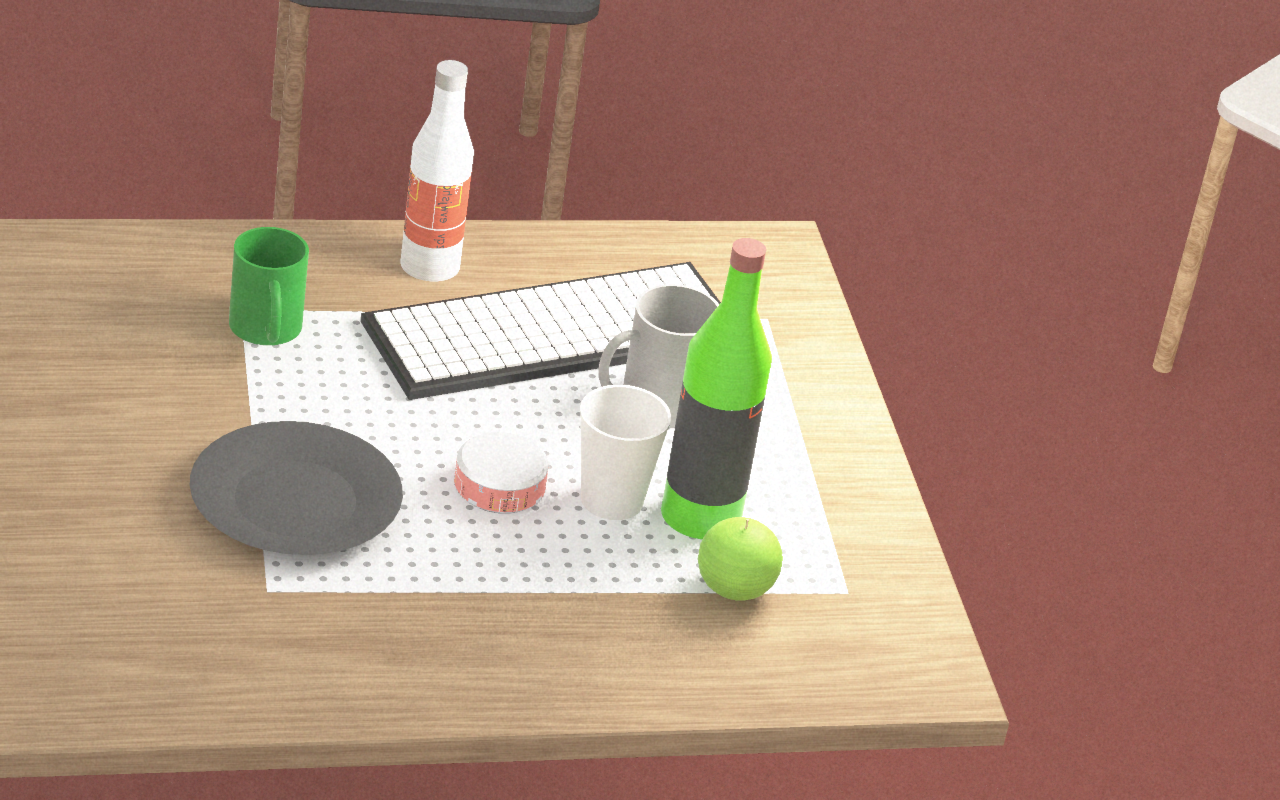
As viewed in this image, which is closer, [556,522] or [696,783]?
[556,522]

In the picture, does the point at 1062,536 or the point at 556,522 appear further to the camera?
the point at 1062,536

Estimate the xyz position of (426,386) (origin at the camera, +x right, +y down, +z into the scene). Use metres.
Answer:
(-0.203, -0.013, 3.269)

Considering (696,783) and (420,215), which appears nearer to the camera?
(420,215)

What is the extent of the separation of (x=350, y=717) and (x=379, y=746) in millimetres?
38

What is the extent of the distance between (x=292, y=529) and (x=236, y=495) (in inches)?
2.65

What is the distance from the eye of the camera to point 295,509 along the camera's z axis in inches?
122.54

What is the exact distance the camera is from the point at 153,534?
3.07 meters

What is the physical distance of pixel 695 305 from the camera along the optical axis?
3.29 meters

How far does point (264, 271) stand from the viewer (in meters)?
3.26

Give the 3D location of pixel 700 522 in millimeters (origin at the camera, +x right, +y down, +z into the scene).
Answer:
(55, 112, 3148)

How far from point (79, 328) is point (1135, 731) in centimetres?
164.6

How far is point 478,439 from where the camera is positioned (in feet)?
10.43

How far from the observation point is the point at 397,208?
507.2 cm

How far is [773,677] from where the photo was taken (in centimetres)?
302.0

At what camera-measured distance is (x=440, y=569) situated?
3.08 metres

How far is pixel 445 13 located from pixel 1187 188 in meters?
1.35
